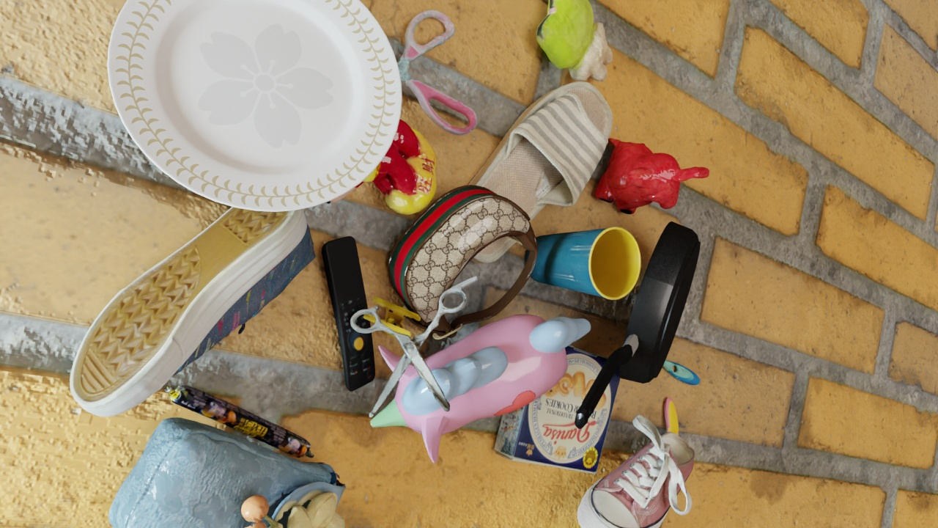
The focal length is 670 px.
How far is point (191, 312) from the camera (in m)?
0.535
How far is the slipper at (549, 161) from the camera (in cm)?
77.5
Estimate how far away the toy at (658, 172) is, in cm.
83.0
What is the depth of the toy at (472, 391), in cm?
67.8
